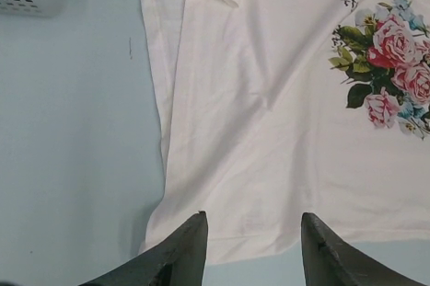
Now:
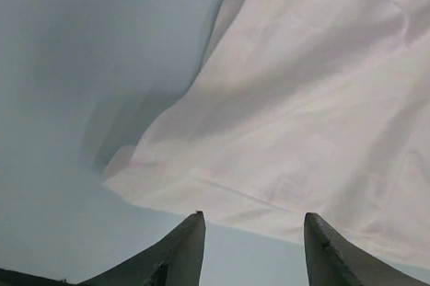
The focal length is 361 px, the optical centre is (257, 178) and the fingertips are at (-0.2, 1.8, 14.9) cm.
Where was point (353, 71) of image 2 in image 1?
[245, 139]
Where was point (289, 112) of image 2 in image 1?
[221, 179]
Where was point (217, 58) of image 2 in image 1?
[170, 170]
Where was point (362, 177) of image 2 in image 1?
[295, 192]
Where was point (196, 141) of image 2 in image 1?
[176, 214]
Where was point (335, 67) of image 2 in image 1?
[234, 142]
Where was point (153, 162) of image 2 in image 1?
[159, 238]
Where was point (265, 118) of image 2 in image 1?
[210, 187]
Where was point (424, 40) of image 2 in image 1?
[278, 103]
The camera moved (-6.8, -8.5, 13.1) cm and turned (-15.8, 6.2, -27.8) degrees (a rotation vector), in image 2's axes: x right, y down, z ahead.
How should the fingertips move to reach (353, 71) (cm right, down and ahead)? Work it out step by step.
Match in image 1: (245, 139)
Lens distortion: small
With the camera's turn undone = (245, 139) rotated by (15.8, -6.2, 27.8) degrees = (251, 25)
Parallax in x = 251 - 353 = -102 px
Pixels from centre = 251 - 257 = -6 px
Depth = (focal length * move right - pixels from centre * move ahead) / parallax = (361 * (-6.8) - (-6) * 13.1) / (-102) = (-2454.8 - (-78.6)) / (-102) = -2376.2 / (-102) = 23.3 cm
Right of the camera = (x - centre x) * depth / focal length = (353 - 257) * 23.3 / 361 = 6.2 cm
Down from the camera = (y - centre y) * depth / focal length = (71 - 178) * 23.3 / 361 = -6.9 cm
From the fingertips = (right, down, depth) - fingertips = (6.2, -6.9, 23.3) - (-0.2, 1.8, 14.9) = (6.4, -8.7, 8.4) cm
If I closed now, would that point be between the fingertips? no
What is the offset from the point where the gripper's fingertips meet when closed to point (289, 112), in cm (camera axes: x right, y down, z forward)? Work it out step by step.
Match in image 1: (221, 179)
Lens distortion: small
With the camera's turn undone = (221, 179) rotated by (15.8, -6.2, 27.8) degrees = (209, 52)
Parallax in x = 209 - 289 = -80 px
Pixels from centre = 209 - 257 = -48 px
Depth = (focal length * move right - pixels from centre * move ahead) / parallax = (361 * (-6.8) - (-48) * 13.1) / (-80) = (-2454.8 - (-628.8)) / (-80) = -1826 / (-80) = 22.8 cm
Right of the camera = (x - centre x) * depth / focal length = (289 - 257) * 22.8 / 361 = 2.0 cm
Down from the camera = (y - centre y) * depth / focal length = (112 - 178) * 22.8 / 361 = -4.2 cm
From the fingertips = (right, down, depth) - fingertips = (2.0, -4.2, 22.8) - (-0.2, 1.8, 14.9) = (2.2, -6.0, 7.9) cm
If I closed now, would that point be between the fingertips? no
